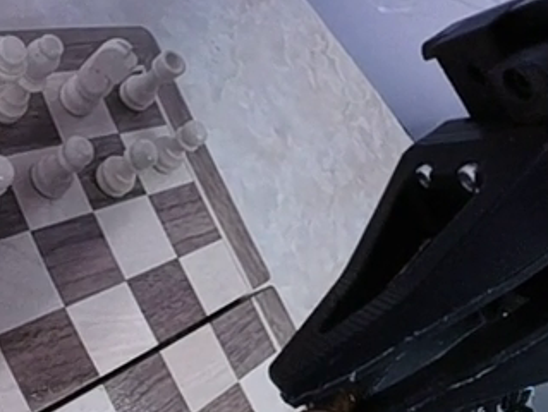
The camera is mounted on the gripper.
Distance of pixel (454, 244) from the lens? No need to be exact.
It's roughly 4 in from the lens.
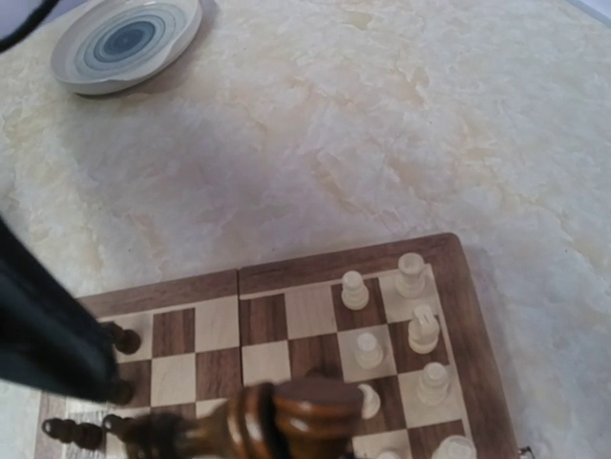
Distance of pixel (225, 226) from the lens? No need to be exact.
It's roughly 15 in from the lens.
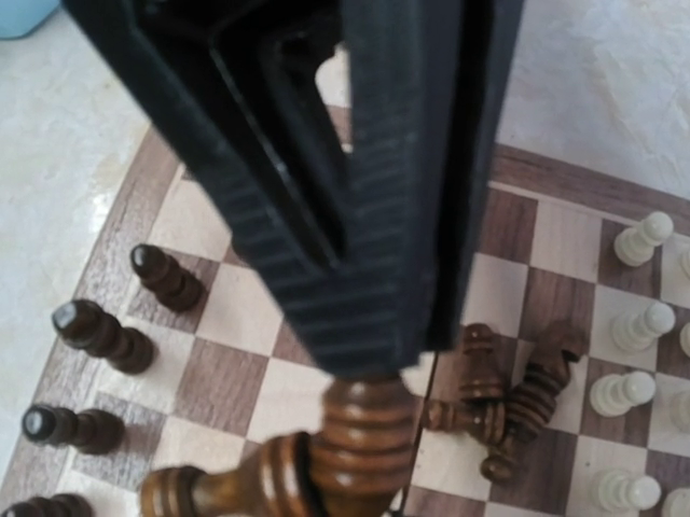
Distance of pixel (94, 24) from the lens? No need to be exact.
It's roughly 3 in from the lens.
